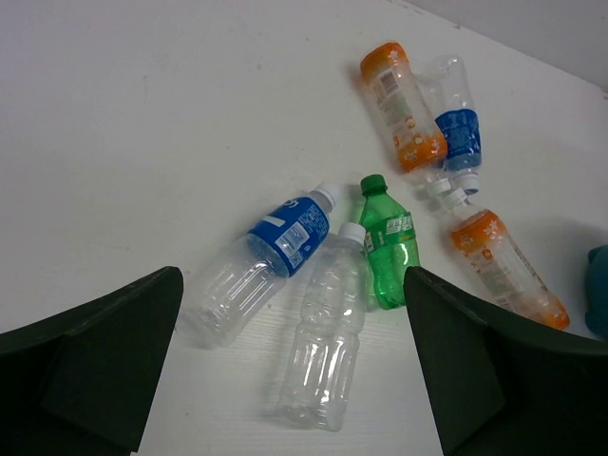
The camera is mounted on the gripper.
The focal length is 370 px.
Operator: Compare the blue-labelled bottle seen at (222, 298) and the orange bottle seen at (478, 233): which one is closer to the gripper's fingertips?
Robot: The blue-labelled bottle
Operator: To line up with the gripper, should the green bottle seen at (391, 246) travel right or left across the picture?
Robot: Left
Operator: Is 200 mm of forward travel enough to carry the fingertips beyond the point where they line up with the green bottle seen at (391, 246)? Answer yes or no.
Robot: Yes
